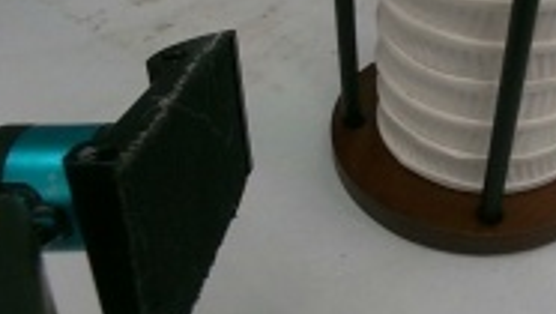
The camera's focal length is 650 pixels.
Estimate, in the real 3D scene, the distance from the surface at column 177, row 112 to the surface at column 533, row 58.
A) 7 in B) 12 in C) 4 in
C)
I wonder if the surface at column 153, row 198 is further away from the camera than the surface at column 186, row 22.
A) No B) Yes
A)
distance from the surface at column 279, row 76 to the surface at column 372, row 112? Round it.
2 in
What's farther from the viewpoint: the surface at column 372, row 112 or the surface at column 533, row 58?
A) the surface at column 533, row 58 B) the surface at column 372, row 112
B)
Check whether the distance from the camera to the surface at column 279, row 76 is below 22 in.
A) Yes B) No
A)
